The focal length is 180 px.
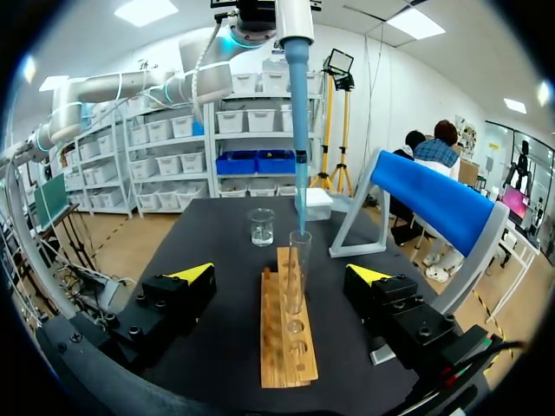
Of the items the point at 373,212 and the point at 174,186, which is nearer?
the point at 174,186

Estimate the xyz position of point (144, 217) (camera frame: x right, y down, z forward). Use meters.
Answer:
(-1.871, 0.191, 1.990)

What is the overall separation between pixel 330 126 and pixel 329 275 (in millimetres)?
2249

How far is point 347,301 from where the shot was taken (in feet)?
1.00

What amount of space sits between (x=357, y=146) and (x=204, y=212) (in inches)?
93.33

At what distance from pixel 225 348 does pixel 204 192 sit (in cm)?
209.6

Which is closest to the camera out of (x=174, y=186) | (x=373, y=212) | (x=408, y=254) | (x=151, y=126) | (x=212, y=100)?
(x=212, y=100)

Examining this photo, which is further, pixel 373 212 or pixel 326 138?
pixel 373 212

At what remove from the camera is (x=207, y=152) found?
176.2 cm

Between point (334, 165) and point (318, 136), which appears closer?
point (318, 136)

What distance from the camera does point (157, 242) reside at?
1563 millimetres

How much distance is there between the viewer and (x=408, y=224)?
1.47m

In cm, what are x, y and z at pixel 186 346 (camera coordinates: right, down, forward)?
(-15.7, 23.8, 20.3)

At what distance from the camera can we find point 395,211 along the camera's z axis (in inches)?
60.29

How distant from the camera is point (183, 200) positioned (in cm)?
191.6

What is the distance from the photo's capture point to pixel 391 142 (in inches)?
93.66

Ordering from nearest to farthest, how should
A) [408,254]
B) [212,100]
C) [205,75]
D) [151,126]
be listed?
1. [205,75]
2. [212,100]
3. [408,254]
4. [151,126]

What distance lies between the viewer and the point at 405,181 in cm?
24.3

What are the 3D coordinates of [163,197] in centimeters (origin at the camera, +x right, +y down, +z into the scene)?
(-141.8, -7.2, 188.0)

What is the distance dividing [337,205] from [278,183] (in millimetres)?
1716

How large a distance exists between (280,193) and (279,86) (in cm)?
120.9

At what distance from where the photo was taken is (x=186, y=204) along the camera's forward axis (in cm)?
193.7

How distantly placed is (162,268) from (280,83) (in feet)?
6.04
